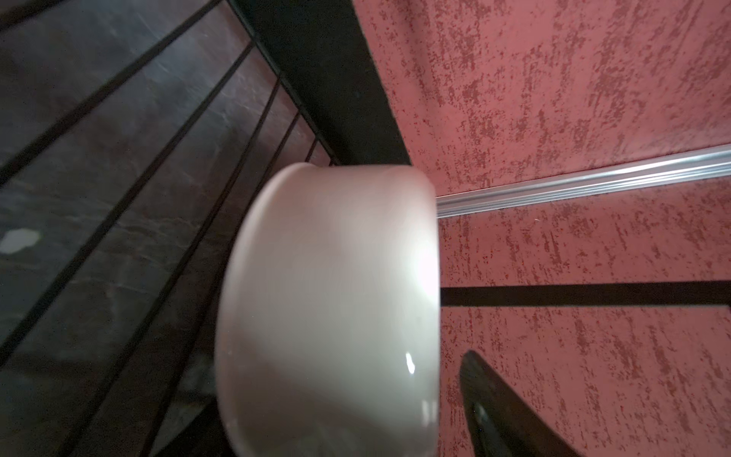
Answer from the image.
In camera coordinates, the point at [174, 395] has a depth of 9 cm.
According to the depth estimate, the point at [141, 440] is 8 cm from the camera.
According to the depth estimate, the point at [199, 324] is 10 cm from the camera.
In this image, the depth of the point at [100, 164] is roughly 8 cm.
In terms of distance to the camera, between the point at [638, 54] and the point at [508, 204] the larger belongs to the point at [508, 204].
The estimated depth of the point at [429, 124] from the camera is 41 cm.
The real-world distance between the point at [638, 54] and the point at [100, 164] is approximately 48 cm.
